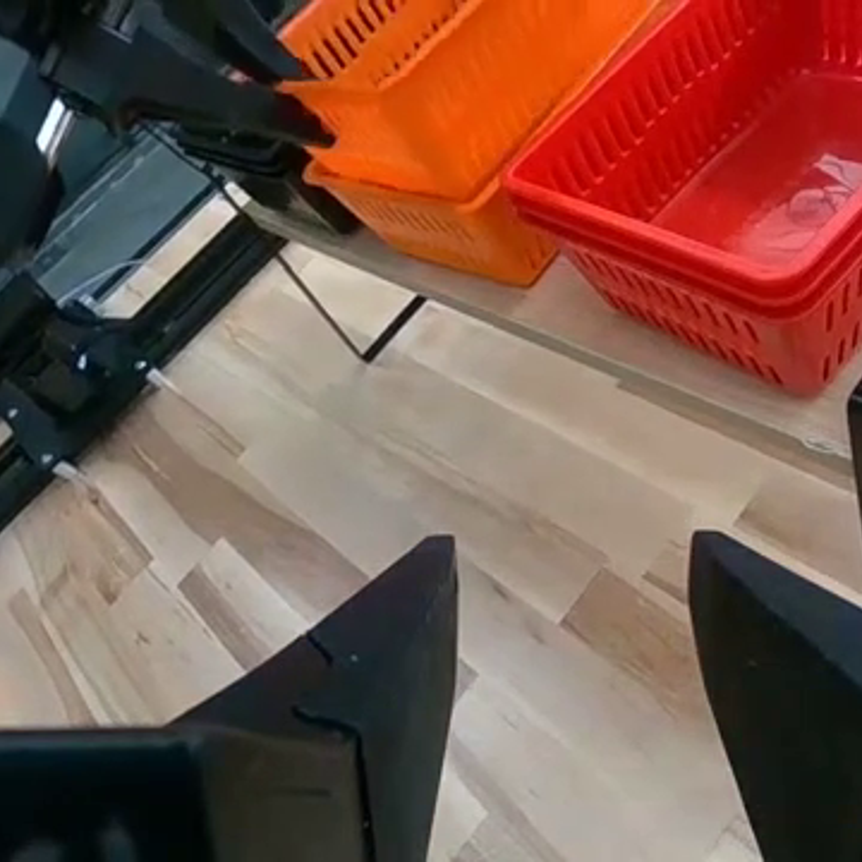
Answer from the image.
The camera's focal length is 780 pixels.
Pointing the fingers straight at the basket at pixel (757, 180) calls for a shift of 8.3 centimetres right and 4.3 centimetres up.
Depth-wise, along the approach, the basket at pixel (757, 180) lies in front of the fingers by 20.8 centimetres.
